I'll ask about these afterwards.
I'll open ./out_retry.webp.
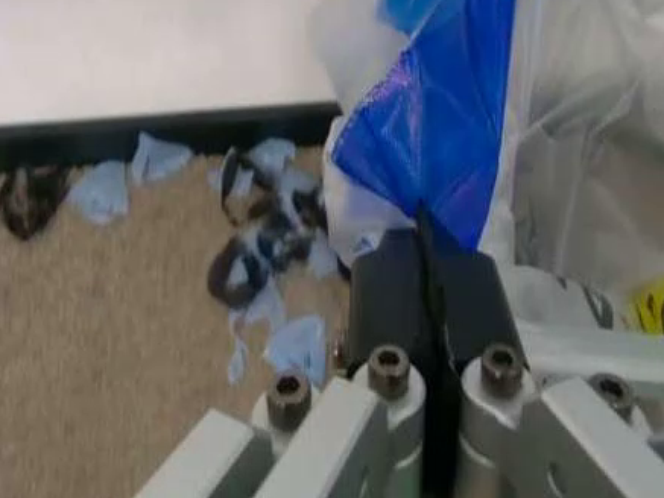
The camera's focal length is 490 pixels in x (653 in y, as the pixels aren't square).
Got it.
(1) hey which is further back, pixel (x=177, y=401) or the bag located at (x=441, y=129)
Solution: pixel (x=177, y=401)
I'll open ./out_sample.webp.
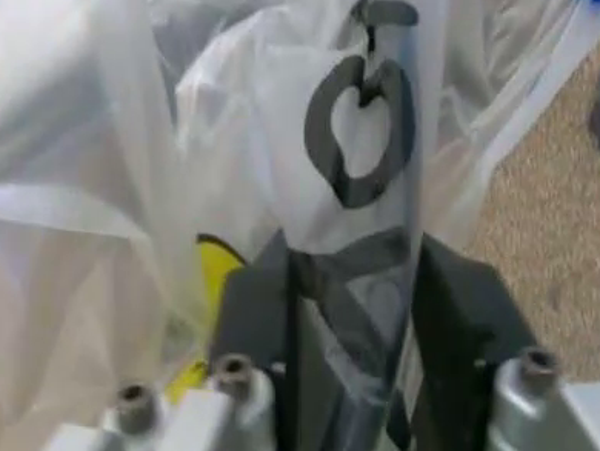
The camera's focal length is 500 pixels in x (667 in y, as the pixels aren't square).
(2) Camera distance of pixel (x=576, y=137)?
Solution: 36.7cm
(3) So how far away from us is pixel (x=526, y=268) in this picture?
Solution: 34.7cm
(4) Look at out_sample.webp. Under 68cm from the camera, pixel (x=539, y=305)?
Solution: yep
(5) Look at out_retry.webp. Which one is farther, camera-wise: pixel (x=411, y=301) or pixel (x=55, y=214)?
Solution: pixel (x=55, y=214)
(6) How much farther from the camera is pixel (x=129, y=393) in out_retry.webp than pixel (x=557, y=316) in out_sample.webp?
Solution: 13.6cm
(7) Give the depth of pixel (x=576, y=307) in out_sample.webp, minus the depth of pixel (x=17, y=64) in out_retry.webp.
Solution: -12.2cm
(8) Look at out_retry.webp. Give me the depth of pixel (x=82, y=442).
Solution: 44.6cm
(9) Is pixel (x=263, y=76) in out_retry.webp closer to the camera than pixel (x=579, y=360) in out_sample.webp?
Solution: nope
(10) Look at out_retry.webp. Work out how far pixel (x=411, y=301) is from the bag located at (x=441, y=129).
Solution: 4.0cm
